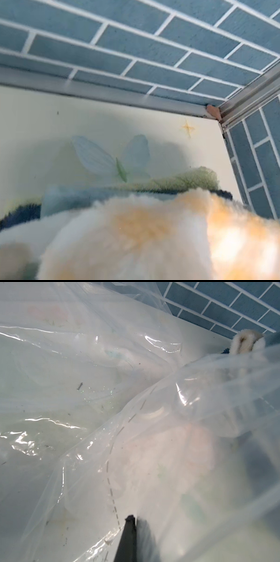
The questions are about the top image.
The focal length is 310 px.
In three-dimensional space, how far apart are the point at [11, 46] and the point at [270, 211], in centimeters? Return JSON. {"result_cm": 45.0}
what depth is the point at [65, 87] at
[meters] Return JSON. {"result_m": 0.395}
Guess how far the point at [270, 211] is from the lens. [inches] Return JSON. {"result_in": 20.3}
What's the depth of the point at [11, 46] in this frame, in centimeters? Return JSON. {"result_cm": 33.3}
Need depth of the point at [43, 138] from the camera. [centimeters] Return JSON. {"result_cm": 35.0}
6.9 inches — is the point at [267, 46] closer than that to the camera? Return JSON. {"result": false}
